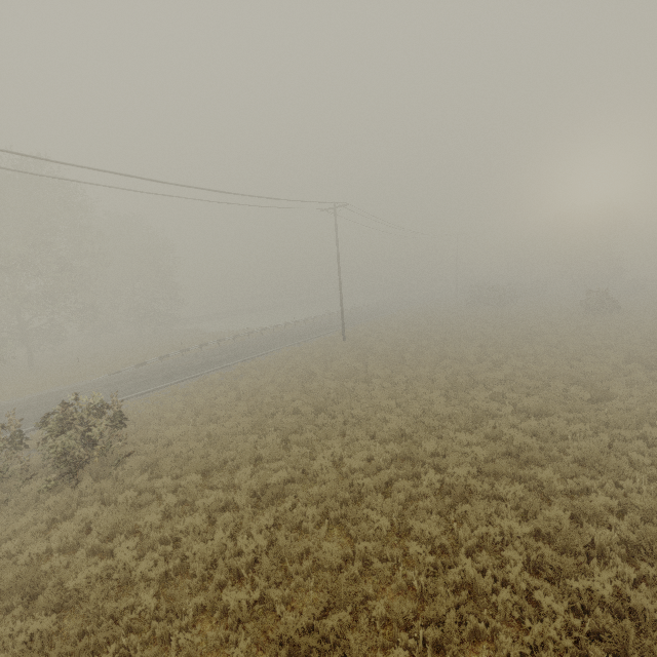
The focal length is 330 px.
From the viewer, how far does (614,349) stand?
64.5 feet

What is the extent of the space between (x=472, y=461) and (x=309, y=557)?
576 centimetres

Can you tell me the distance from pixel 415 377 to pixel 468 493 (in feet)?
29.4

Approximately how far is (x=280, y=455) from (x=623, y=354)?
63.7 feet

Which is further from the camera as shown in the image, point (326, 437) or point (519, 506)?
point (326, 437)

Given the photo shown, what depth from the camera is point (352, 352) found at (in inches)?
977

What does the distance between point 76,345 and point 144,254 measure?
14921 mm

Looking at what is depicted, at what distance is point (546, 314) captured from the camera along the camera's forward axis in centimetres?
3362

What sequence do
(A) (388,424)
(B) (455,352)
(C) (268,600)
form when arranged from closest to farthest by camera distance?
(C) (268,600)
(A) (388,424)
(B) (455,352)

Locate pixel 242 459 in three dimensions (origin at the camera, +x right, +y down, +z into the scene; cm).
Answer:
(-282, 431, 1081)

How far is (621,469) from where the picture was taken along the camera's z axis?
29.5ft

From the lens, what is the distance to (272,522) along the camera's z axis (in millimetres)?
7949

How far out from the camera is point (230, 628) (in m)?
5.88

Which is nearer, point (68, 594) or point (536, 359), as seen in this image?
point (68, 594)

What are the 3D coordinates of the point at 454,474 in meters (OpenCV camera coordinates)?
(3.47, 4.03, 9.05)

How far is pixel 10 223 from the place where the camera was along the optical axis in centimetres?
2869

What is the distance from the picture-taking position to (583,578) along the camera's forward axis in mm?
5906

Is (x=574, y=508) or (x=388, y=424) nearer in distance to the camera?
(x=574, y=508)

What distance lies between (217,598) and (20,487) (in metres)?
8.61

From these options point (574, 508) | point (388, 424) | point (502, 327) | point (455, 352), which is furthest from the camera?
point (502, 327)

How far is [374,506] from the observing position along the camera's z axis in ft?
27.7
